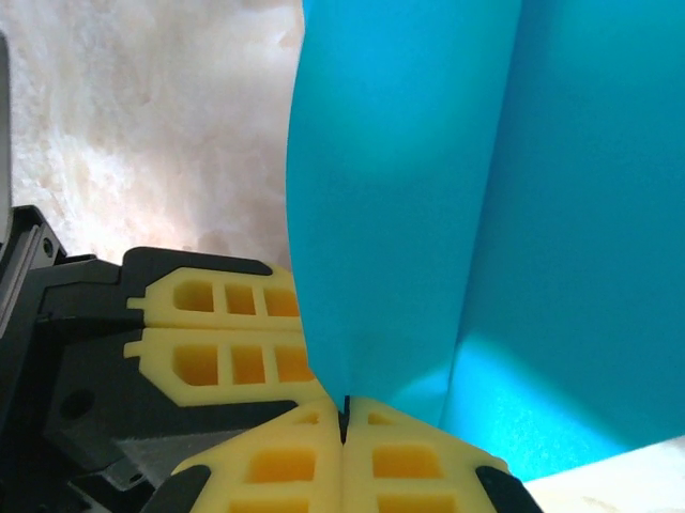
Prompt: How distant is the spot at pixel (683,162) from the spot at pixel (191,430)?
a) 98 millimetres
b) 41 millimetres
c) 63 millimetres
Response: a) 98 millimetres

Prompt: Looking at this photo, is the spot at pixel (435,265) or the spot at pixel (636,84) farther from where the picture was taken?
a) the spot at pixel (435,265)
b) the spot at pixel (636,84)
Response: a) the spot at pixel (435,265)

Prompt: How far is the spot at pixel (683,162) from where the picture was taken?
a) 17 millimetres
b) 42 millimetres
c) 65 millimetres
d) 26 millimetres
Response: c) 65 millimetres

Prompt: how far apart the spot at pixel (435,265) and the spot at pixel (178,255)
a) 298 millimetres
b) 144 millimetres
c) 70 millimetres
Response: c) 70 millimetres

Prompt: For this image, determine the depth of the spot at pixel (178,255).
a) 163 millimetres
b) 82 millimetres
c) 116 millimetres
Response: c) 116 millimetres

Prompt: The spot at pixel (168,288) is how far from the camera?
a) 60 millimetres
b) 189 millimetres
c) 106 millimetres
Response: c) 106 millimetres

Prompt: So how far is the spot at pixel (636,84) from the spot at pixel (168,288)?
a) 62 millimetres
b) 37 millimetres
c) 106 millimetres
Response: c) 106 millimetres

